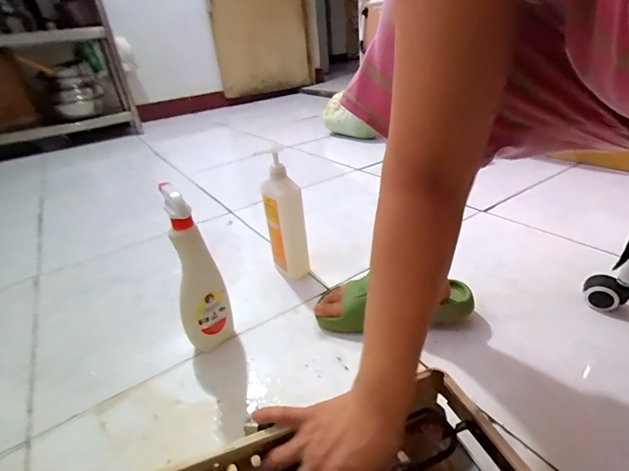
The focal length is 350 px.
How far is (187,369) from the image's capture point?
0.543 meters

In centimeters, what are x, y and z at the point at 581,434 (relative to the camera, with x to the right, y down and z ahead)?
(32.5, 24.3, 43.1)

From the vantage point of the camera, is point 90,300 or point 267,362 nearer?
point 267,362

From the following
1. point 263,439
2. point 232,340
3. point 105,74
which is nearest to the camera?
point 263,439

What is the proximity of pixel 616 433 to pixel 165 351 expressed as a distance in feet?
2.139

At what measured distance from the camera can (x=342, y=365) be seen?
52.1 cm

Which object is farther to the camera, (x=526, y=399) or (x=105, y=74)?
(x=105, y=74)

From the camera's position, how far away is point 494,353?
525 mm

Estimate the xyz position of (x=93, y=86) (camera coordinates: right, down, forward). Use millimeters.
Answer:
(-1273, -860, 2039)

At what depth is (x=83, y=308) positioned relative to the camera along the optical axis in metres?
0.683

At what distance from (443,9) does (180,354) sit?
2.042 ft

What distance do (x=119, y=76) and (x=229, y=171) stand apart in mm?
1461

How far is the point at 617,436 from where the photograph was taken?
0.422m

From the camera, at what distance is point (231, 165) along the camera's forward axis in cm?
155.0

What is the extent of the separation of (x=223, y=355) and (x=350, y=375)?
0.203 m

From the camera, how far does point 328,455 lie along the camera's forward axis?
0.309m

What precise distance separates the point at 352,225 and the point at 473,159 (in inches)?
24.00

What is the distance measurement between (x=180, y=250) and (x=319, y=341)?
0.258m

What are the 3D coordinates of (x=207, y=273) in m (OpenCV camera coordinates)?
(-0.158, 0.056, 0.522)

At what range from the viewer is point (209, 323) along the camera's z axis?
21.80 inches

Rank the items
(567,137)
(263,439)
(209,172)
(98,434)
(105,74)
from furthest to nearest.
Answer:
1. (105,74)
2. (209,172)
3. (98,434)
4. (567,137)
5. (263,439)

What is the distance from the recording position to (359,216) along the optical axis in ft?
3.067
